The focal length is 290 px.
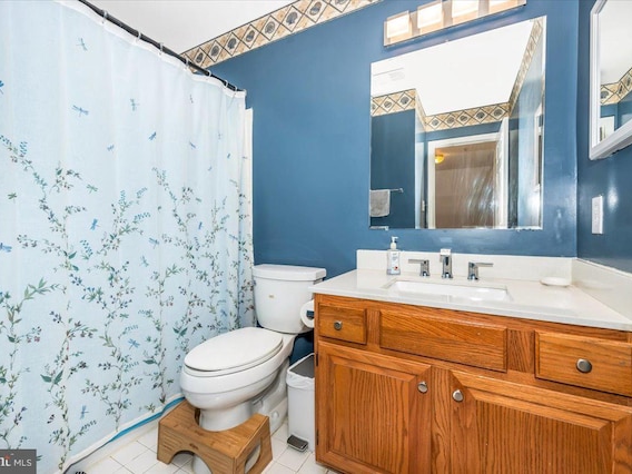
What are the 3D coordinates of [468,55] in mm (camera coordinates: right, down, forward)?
(700, -832, 1316)

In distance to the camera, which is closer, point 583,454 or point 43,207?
point 583,454

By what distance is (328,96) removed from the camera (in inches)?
64.9

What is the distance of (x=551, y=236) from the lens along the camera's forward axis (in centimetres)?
118

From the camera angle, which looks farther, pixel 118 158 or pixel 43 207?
pixel 118 158

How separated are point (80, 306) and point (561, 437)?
167cm

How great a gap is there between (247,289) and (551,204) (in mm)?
1707

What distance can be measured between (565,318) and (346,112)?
4.37ft

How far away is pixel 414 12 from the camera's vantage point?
1.41m

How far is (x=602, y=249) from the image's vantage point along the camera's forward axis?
36.1 inches

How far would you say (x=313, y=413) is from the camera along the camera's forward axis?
1365 mm

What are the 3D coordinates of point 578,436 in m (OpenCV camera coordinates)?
(0.68, 0.52, 0.74)

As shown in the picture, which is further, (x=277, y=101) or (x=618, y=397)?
(x=277, y=101)

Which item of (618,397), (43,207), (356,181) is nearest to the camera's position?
(618,397)

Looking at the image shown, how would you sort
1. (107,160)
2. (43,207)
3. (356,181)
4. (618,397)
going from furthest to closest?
(356,181), (107,160), (43,207), (618,397)

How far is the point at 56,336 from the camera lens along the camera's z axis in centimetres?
108

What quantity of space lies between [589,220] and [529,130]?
0.45 metres

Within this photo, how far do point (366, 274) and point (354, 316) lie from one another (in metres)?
0.37

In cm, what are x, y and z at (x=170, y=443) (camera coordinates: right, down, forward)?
(-65, 92, 128)

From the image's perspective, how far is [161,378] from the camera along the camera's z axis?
1.46m

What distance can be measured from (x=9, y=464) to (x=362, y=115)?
204cm

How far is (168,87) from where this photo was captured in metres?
1.48

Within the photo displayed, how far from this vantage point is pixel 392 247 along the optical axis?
1.40 meters
